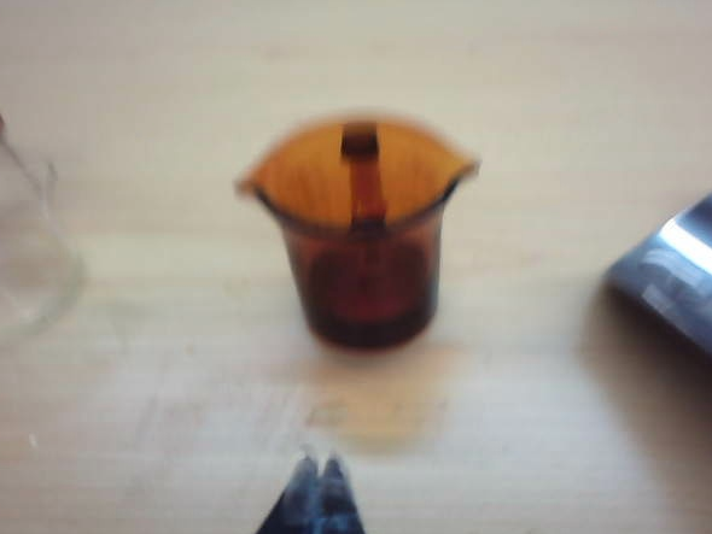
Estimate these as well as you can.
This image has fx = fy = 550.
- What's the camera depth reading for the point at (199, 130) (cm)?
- Roughly 31.0cm.
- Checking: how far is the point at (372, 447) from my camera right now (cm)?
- Roughly 16.8cm.
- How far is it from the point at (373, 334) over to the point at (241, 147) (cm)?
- Roughly 15.3cm.
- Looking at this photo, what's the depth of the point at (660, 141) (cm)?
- Roughly 27.0cm.
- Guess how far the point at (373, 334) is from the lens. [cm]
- Roughly 18.7cm.
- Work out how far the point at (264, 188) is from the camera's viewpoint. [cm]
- Roughly 16.9cm.
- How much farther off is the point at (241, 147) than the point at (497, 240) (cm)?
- Roughly 6.5cm.
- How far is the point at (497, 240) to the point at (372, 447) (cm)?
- Roughly 10.5cm.
